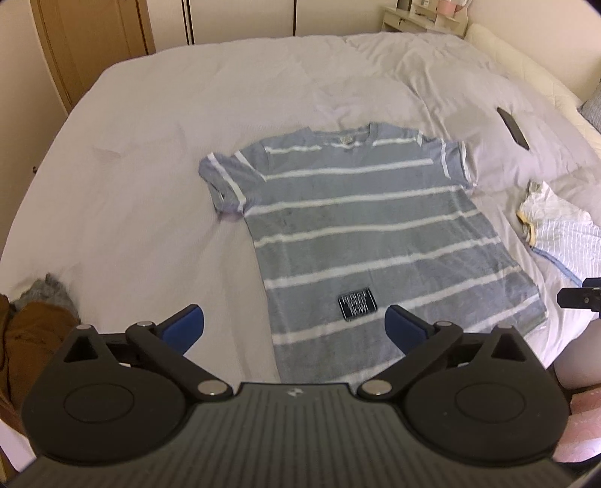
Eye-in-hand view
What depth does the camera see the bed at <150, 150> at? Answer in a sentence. The distance from the camera to the bed at <150, 150> is 0.531 meters.
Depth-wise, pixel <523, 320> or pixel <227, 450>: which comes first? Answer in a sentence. Checking pixel <523, 320> against pixel <227, 450>, the one with less depth is pixel <227, 450>.
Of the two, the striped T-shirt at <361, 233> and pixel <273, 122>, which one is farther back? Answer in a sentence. Of the striped T-shirt at <361, 233> and pixel <273, 122>, the one farther from the camera is pixel <273, 122>.
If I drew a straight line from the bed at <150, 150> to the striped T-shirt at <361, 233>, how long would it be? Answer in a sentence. The direct distance between the bed at <150, 150> and the striped T-shirt at <361, 233> works out to 0.471 meters.
